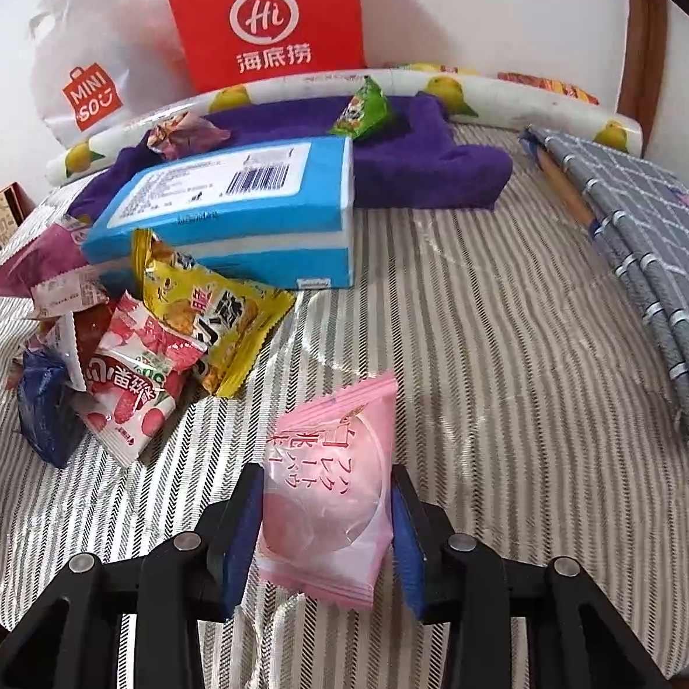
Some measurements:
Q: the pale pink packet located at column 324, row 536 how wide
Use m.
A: Approximately 0.038 metres.
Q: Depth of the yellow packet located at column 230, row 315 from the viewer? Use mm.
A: Approximately 160 millimetres.
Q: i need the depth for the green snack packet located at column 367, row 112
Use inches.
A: Approximately 10.6 inches.
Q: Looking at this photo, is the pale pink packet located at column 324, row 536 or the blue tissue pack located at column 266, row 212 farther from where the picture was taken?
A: The blue tissue pack.
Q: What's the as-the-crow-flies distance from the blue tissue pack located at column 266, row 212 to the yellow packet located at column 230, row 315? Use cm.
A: Approximately 5.1 centimetres.
